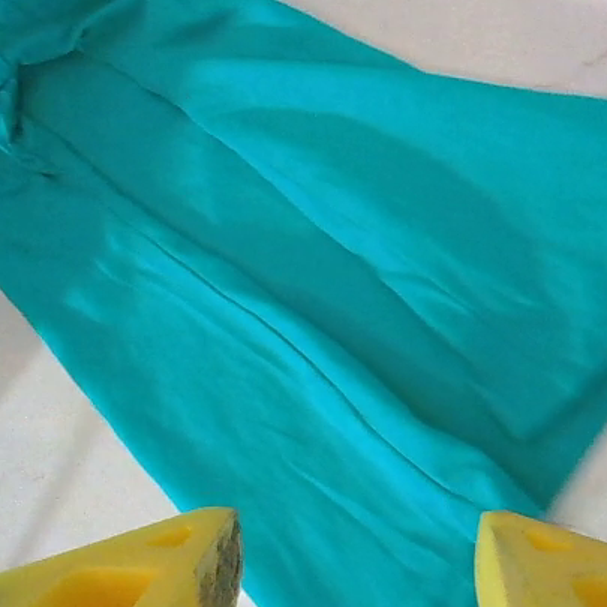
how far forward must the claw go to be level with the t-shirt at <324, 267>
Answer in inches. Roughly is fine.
7
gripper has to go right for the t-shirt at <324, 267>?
No
